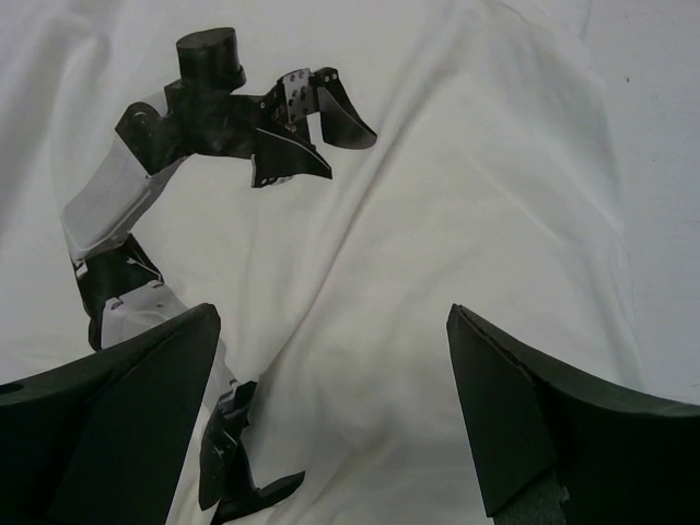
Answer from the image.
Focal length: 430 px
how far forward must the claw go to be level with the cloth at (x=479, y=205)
8.6 centimeters along the approach axis.

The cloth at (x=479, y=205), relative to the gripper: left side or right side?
Right, as far as I can tell.

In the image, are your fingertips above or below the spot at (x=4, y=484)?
In the image, the fingertips are above the spot at (x=4, y=484).

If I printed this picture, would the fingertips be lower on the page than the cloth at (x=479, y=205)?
Yes.

